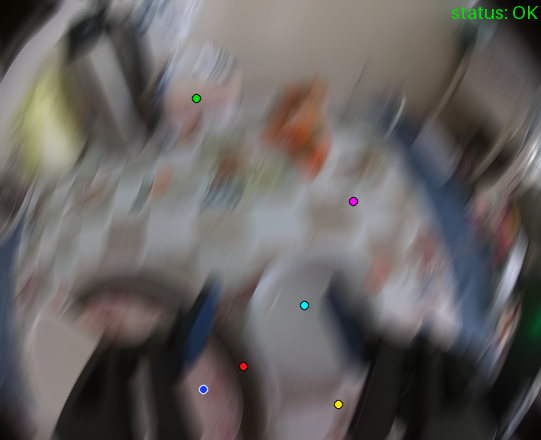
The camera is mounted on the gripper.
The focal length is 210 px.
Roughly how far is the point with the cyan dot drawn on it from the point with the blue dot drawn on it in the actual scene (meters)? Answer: 0.127 metres.
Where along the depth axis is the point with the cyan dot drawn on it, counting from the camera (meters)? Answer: 0.193 metres.
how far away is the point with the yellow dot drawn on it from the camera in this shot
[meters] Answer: 0.161 metres.
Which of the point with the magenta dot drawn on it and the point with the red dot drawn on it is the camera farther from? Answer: The point with the magenta dot drawn on it.
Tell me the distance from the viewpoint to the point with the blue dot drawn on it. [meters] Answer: 0.136 metres.
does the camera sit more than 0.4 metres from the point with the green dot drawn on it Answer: No.
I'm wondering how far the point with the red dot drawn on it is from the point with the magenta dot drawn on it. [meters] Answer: 0.237 metres.
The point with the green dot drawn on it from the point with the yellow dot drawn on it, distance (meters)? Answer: 0.399 metres.
